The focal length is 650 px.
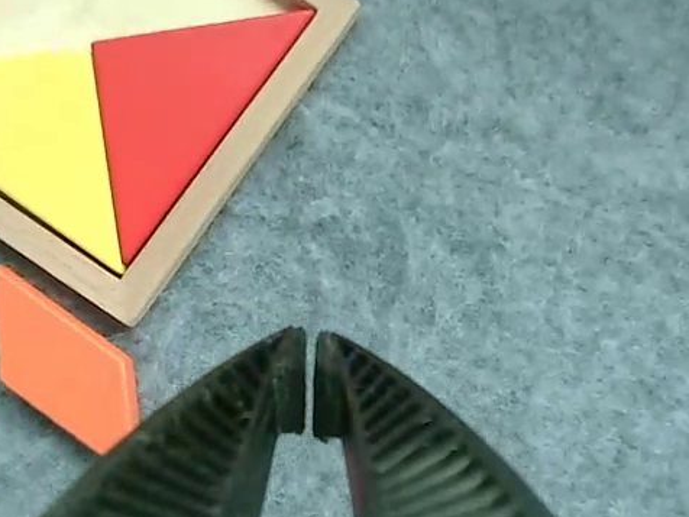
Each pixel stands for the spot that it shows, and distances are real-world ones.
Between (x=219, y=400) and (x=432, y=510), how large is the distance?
0.125ft

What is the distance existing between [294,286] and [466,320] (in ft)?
0.178

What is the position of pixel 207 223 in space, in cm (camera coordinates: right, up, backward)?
(-4.2, 1.1, -19.8)

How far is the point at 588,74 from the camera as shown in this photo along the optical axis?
8.25 inches

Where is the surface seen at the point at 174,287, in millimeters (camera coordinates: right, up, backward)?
(-52, -9, -200)

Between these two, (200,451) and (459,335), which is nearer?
(200,451)

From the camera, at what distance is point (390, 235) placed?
0.668 feet

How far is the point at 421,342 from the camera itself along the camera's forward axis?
0.202 meters

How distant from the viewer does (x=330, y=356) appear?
0.118 m

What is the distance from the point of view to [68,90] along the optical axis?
193mm

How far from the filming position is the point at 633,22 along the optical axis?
0.211 metres

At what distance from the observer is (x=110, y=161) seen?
0.192 metres

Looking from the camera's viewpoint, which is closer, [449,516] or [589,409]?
[449,516]

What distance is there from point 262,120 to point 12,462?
124 millimetres

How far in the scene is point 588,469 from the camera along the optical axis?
201mm

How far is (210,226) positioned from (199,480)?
0.122 meters

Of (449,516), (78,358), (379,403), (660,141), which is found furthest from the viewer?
(660,141)

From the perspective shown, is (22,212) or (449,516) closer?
(449,516)

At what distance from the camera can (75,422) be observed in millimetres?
187

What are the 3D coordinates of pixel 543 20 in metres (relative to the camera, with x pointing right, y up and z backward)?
(0.065, 0.078, -0.210)

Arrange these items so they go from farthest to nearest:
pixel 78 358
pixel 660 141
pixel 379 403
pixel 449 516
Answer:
pixel 660 141, pixel 78 358, pixel 379 403, pixel 449 516

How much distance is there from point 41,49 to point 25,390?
4.01 inches

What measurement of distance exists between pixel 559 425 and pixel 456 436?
0.118 metres
